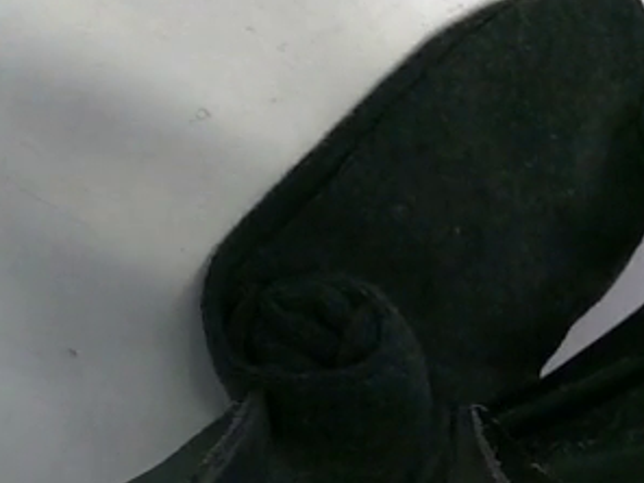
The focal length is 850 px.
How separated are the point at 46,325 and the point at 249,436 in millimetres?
47

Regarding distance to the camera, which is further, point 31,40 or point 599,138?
point 599,138

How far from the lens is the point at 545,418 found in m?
0.18

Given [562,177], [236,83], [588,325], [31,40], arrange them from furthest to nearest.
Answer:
[588,325] → [562,177] → [236,83] → [31,40]

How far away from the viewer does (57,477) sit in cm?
16.0

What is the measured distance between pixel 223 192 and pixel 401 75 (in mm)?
46

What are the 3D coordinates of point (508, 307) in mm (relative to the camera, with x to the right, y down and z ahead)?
(45, 16, 202)

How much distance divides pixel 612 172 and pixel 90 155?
127 mm

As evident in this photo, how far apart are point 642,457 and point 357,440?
60 mm

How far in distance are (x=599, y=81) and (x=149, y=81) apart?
0.352 feet

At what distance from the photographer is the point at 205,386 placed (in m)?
0.17

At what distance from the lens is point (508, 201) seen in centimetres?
19.5

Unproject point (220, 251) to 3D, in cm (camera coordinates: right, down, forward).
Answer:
(-1.9, 0.2, 16.6)

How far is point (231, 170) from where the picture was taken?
163 millimetres

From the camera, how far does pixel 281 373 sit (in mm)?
159

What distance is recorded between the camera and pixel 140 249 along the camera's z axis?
0.16 m

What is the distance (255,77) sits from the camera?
0.528ft

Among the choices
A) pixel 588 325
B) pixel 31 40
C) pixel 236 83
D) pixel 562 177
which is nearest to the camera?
pixel 31 40

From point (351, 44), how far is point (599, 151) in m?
0.07

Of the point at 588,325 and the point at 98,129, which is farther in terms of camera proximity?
the point at 588,325

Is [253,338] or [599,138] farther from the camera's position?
[599,138]

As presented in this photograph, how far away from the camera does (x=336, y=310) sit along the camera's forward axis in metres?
0.17

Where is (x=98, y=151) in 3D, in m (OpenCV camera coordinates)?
(-0.037, -0.015, 0.149)
